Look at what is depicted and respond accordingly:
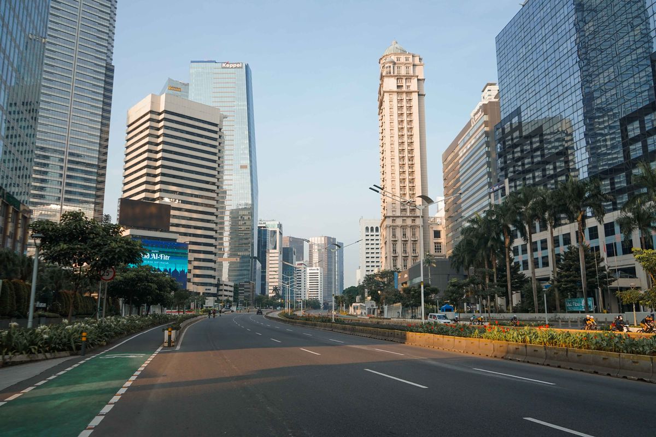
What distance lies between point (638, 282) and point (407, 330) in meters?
49.4

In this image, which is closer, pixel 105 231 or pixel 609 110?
pixel 105 231

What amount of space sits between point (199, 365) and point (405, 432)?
11235mm

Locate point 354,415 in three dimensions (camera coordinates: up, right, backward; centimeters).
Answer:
(-356, 48, -849)

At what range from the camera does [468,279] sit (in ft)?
236

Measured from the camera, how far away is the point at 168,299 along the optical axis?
223 feet

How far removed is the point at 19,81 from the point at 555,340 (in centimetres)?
7110

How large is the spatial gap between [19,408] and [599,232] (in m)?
79.2

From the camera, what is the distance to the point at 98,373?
14742mm

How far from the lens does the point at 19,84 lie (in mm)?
62969

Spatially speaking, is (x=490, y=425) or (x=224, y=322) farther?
(x=224, y=322)

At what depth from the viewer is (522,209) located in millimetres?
66500

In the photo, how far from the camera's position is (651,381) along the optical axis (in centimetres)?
1309

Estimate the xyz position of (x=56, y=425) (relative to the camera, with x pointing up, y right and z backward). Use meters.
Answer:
(-3.57, -4.68, -8.10)

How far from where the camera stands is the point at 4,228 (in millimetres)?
59219

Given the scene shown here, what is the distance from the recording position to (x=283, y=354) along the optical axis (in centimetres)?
2033

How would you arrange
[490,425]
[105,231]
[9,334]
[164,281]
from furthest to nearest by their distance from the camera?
1. [164,281]
2. [105,231]
3. [9,334]
4. [490,425]

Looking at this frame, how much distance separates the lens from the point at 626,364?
14195mm

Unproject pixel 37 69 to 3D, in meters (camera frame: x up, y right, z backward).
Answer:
(22.52, -43.93, -71.06)

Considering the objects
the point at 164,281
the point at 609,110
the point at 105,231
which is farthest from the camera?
the point at 609,110

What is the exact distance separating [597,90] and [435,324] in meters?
64.8

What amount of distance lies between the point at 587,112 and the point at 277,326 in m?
62.0

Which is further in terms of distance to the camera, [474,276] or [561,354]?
[474,276]
